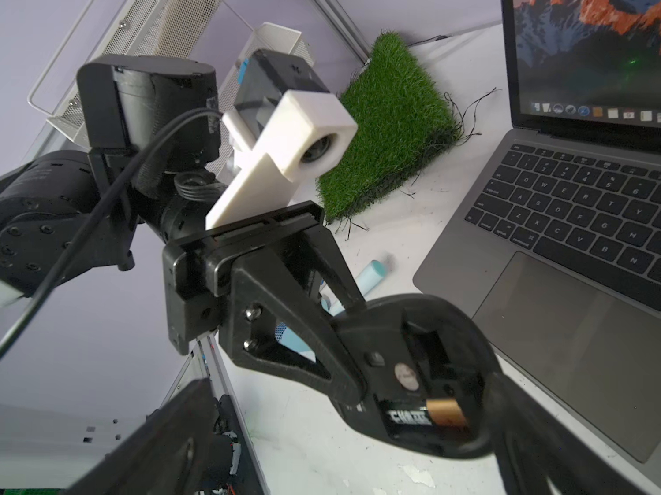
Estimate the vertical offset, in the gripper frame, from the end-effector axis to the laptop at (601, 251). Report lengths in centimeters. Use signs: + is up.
-4.3
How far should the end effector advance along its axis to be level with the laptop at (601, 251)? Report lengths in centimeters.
15.3
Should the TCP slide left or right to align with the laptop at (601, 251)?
right
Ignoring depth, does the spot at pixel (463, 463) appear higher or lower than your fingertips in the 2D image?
lower
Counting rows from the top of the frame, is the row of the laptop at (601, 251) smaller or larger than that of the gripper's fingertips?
smaller
